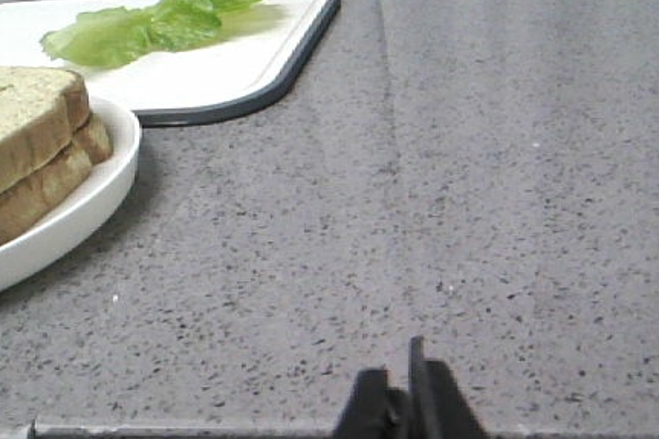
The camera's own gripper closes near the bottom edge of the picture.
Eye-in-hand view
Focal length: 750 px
Query: For the next grasp on the lettuce, shift left or shift right? Use a full sentence.
Result: Horizontally, the lettuce is offset from the gripper to the left.
Query: How far left or right should I steer the arm to line up with the bread? Use a full sentence.
Result: The TCP must translate sideways to align with the bread, by 150 millimetres left.
Query: To point my fingers straight at the lettuce, up or down in my image? Use a full sentence.
Result: To face the lettuce head-on, the arm should shift in its camera frame up.
Query: Along the direction of approach, how far does the lettuce lie ahead of the tips? Use a full sentence.
Result: In the gripper's forward direction, the gap from the tips to the lettuce measures 368 millimetres.
